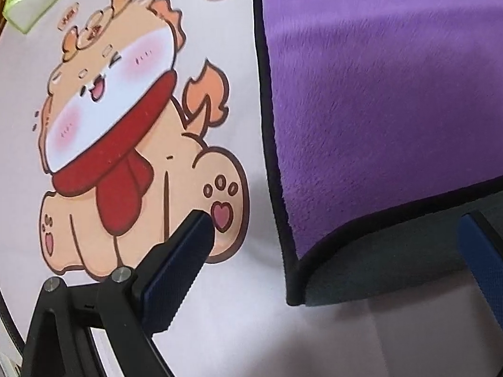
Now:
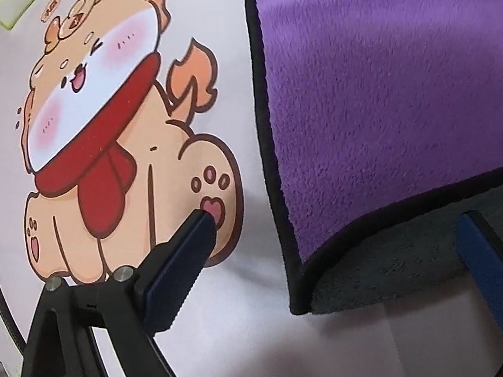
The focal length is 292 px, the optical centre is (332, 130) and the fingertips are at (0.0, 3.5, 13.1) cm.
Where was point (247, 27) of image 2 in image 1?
[256, 52]
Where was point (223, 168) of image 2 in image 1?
[232, 177]
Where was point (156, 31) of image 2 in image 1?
[172, 50]
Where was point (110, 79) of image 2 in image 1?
[128, 92]
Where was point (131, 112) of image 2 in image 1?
[148, 124]
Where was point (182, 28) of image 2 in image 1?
[196, 49]
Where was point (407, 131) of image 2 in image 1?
[395, 150]
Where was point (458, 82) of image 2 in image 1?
[444, 106]
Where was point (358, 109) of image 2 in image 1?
[352, 129]
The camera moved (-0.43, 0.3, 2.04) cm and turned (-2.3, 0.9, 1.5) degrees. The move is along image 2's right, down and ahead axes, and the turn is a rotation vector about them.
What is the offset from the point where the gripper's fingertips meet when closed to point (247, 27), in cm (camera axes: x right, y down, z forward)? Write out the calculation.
Same point in image 1: (256, 52)
Lens distortion: too large to triangulate
Depth ≈ 15.6 cm
Right of the camera ≈ -4.9 cm
Down from the camera ≈ -6.0 cm
From the fingertips = (right, down, depth) - fingertips = (-4.9, -6.0, 15.6) - (0.0, 3.5, 13.1) = (-4.9, -9.5, 2.5) cm
Between the fingers? no
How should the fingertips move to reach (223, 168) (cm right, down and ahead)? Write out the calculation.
Same point in image 1: (232, 177)
Lens distortion: small
With the camera's turn undone = (232, 177) rotated by (2.3, -0.9, -1.5) degrees = (229, 168)
Parallax in x = 229 - 223 = 6 px, too small to triangulate
Depth ≈ 13.7 cm
Right of the camera ≈ -5.4 cm
Down from the camera ≈ 1.9 cm
From the fingertips = (right, down, depth) - fingertips = (-5.4, 1.9, 13.7) - (0.0, 3.5, 13.1) = (-5.4, -1.6, 0.6) cm
Between the fingers? no
